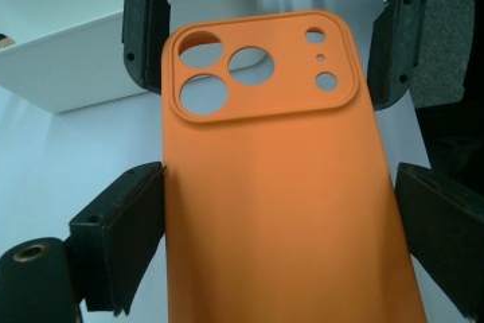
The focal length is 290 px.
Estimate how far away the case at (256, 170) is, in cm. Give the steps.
Actual size ≈ 6.8 cm
Edges: (166, 173), (386, 166)
Size in pixels = √((386 - 166)² + (173 - 166)²) = 220 px
Depth = focal length · actual size / size in pixels = 290 · 6.8 / 220 = 9.0 cm
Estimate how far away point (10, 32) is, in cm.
31.4
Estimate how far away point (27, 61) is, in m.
0.26
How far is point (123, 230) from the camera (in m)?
0.06
